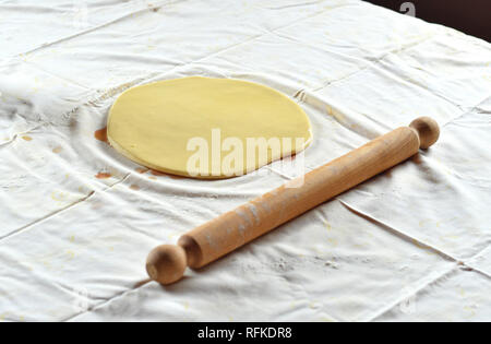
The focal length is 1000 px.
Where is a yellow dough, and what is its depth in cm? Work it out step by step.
Position in the image: (211, 120)
Edges: (108, 125), (309, 127)
Size in the image = √((309 − 108)² + (127 − 125)²) = 201 px
Physical size ≈ 27.8 cm
Depth = focal length × physical size / size in the image = 1000 × 27.8 / 201 = 138.3 cm
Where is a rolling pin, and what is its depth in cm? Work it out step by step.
Position in the image: (288, 202)
Edges: (148, 274), (436, 126)
Size in the image = √((436 − 148)² + (274 − 126)²) = 324 px
Physical size ≈ 38.4 cm
Depth = focal length × physical size / size in the image = 1000 × 38.4 / 324 = 118.5 cm
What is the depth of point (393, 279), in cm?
112.6
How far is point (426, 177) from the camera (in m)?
1.293
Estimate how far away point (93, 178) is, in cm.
127.6
